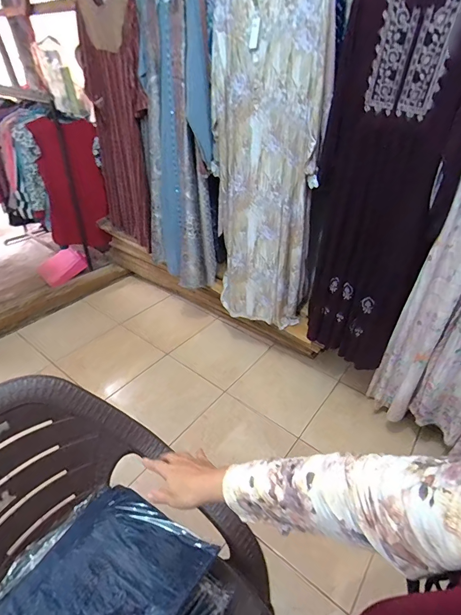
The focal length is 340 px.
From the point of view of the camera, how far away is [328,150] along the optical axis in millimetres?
1098

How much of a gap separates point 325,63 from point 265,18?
0.792 feet

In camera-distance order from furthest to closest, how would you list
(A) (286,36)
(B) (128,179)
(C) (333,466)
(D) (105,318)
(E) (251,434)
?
1. (D) (105,318)
2. (B) (128,179)
3. (E) (251,434)
4. (A) (286,36)
5. (C) (333,466)

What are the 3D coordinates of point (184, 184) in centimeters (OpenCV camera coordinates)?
(-20.0, -54.1, 150.5)

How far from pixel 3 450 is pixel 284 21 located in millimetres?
1354

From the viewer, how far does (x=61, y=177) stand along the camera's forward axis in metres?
2.143

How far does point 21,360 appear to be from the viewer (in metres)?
1.845

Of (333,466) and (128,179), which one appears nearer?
(333,466)

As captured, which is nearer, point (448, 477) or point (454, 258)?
point (448, 477)

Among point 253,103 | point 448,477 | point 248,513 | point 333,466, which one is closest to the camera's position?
point 448,477

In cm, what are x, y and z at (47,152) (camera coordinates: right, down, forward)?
(-105.5, -90.1, 203.6)

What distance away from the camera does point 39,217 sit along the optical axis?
2.269 m

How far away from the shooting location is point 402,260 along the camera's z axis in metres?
1.178

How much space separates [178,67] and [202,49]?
0.372 ft

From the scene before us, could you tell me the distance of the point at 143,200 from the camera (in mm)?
1831

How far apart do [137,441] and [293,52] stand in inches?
47.31

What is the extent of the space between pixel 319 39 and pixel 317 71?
7.8cm

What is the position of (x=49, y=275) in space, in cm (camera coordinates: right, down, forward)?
(-126.4, -22.5, 249.1)

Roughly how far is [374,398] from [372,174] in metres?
0.980

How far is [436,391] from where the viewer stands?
1231 millimetres

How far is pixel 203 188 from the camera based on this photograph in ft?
4.998

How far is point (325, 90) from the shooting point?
3.332ft

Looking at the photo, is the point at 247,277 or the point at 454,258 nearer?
the point at 454,258
